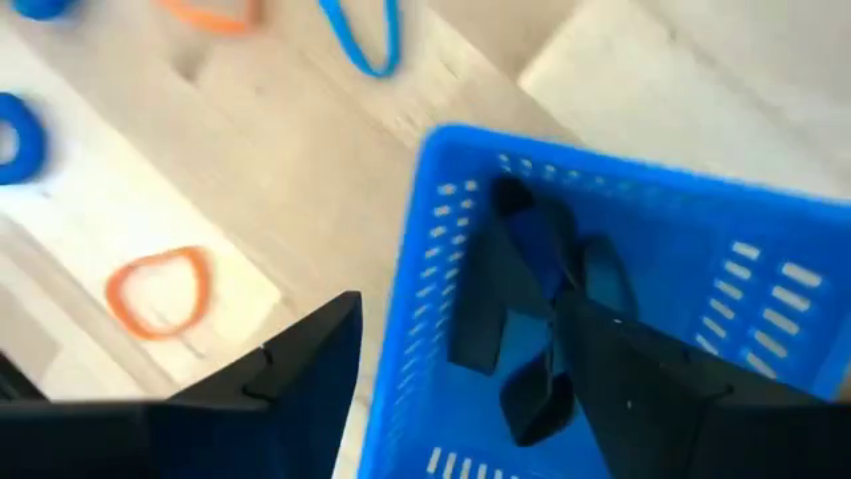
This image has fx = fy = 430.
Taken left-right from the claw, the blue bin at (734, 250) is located 4 inches right.
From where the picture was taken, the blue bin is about 6 inches away.
